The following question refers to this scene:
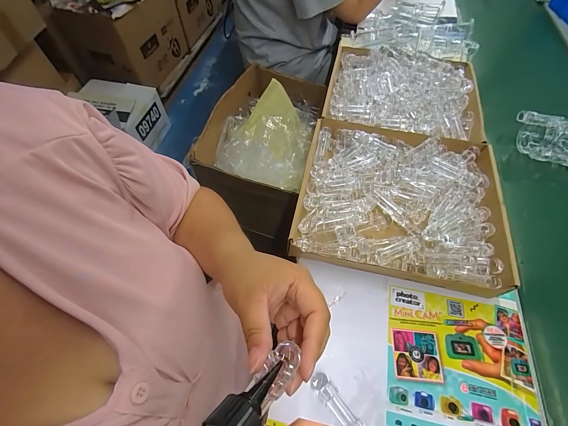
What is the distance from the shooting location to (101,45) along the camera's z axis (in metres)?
1.407

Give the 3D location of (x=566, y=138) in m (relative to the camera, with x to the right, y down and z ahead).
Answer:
(0.552, -0.146, 0.547)

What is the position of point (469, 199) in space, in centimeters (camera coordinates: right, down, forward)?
(30.2, -2.3, 45.6)

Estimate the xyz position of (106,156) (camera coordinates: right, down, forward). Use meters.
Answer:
(-0.152, -0.048, 0.240)

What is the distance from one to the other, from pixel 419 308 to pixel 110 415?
38.4cm

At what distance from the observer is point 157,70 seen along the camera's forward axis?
1636 millimetres

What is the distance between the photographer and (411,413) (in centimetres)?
34.6

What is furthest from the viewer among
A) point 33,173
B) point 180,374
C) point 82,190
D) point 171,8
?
point 171,8

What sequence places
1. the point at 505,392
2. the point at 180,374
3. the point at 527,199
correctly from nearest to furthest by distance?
the point at 180,374 → the point at 505,392 → the point at 527,199

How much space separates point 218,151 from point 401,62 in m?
0.496

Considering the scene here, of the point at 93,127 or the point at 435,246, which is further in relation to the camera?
the point at 435,246

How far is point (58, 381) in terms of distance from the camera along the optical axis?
20.3 centimetres

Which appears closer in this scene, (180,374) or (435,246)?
(180,374)

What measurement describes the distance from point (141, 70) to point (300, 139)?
3.877 feet

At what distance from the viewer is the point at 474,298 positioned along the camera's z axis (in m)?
0.423

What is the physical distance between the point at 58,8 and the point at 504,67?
2.034 m

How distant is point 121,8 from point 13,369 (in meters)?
1.702

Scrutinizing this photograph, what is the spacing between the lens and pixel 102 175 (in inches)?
9.52

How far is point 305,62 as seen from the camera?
926mm

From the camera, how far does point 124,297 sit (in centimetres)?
23.1

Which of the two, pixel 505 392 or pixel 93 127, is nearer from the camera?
pixel 93 127

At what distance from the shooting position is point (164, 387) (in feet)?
0.812
